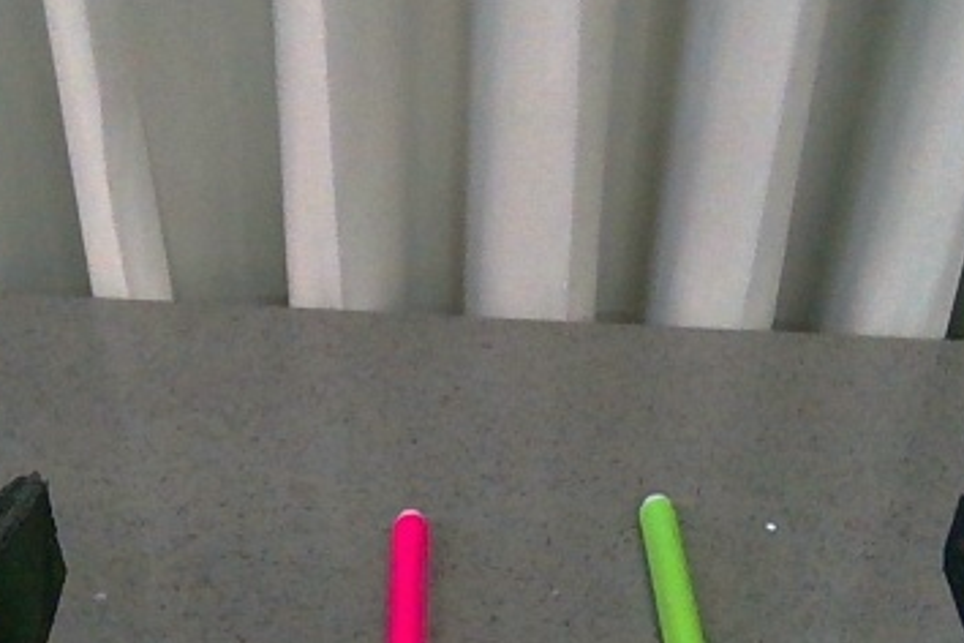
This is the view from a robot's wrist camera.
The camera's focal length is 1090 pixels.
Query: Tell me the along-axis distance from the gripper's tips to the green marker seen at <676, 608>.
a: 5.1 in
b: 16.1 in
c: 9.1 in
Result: c
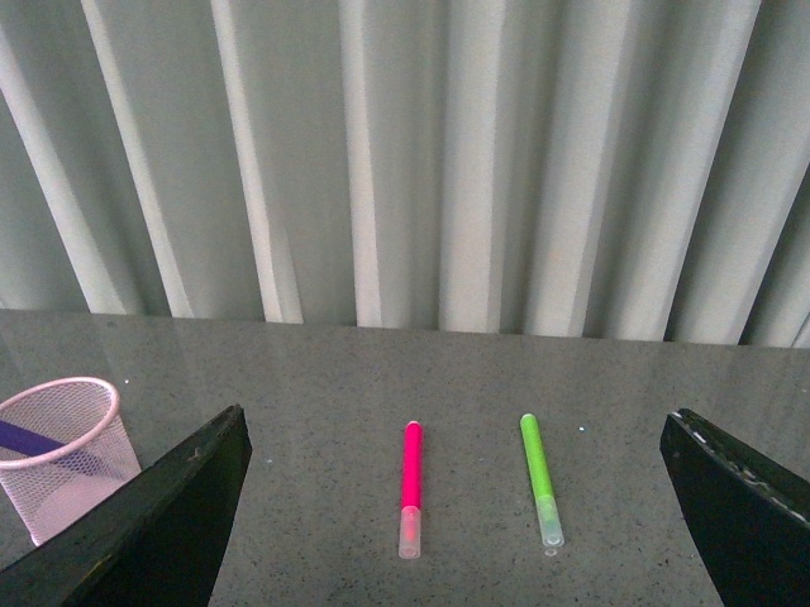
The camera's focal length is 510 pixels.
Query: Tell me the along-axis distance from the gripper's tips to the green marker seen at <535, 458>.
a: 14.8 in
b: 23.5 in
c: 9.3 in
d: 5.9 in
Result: c
